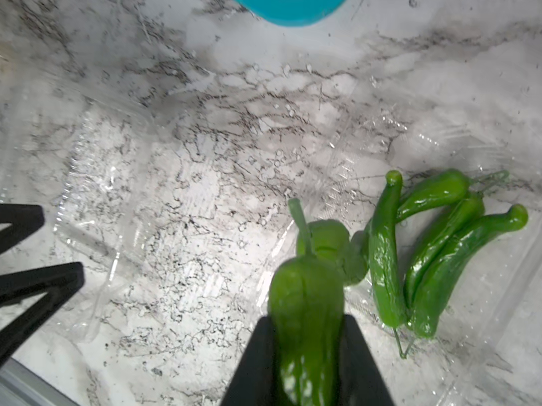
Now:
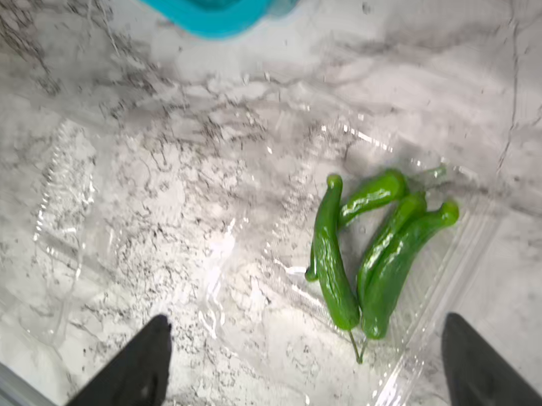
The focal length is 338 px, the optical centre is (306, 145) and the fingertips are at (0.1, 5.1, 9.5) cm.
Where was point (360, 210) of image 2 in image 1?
[419, 209]
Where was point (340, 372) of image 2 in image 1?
[378, 364]
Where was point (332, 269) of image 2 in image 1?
[389, 268]
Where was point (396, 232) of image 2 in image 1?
[453, 232]
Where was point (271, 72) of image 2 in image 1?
[313, 64]
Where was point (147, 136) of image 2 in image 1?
[179, 126]
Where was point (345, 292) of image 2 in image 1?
[398, 290]
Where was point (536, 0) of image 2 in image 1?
out of view
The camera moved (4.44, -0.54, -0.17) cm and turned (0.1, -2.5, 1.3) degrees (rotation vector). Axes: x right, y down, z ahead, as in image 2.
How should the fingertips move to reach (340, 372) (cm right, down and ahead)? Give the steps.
In image 1: (378, 364)
Lens distortion: small
With the camera's turn undone = (378, 364) rotated by (-0.1, 2.5, -1.3) degrees = (399, 365)
Disparity in x = 399 − 340 = 59 px
Pixels from centre = 399 − 306 = 93 px
Depth = (focal length × move right − pixels from centre × move ahead) ÷ disparity = (338 × 4.44 − 93 × (-0.17)) ÷ 59 = (1500.72 − (-15.81)) ÷ 59 = 1516.53 ÷ 59 = 25.7 cm
Right of the camera ≈ 2.6 cm
Down from the camera ≈ 16.1 cm
From the fingertips = (right, down, depth) − fingertips = (2.6, 16.1, 25.7) − (0.1, 5.1, 9.5) = (2.5, 11.0, 16.2) cm
Would closing now pinch that exact spot? no
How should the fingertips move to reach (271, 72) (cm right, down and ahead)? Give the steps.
In image 1: (313, 64)
Lens distortion: small
With the camera's turn undone = (313, 64) rotated by (-0.1, 2.5, -1.3) degrees = (326, 64)
Disparity in x = 326 − 271 = 55 px
Pixels from centre = 326 − 306 = 20 px
Depth = (focal length × move right − pixels from centre × move ahead) ÷ disparity = (338 × 4.44 − 20 × (-0.17)) ÷ 55 = (1500.72 − (-3.4)) ÷ 55 = 1504.12 ÷ 55 = 27.3 cm
Right of the camera ≈ -2.8 cm
Down from the camera ≈ -5.5 cm
From the fingertips = (right, down, depth) − fingertips = (-2.8, -5.5, 27.3) − (0.1, 5.1, 9.5) = (-2.9, -10.6, 17.8) cm
Would closing now pinch that exact spot? no
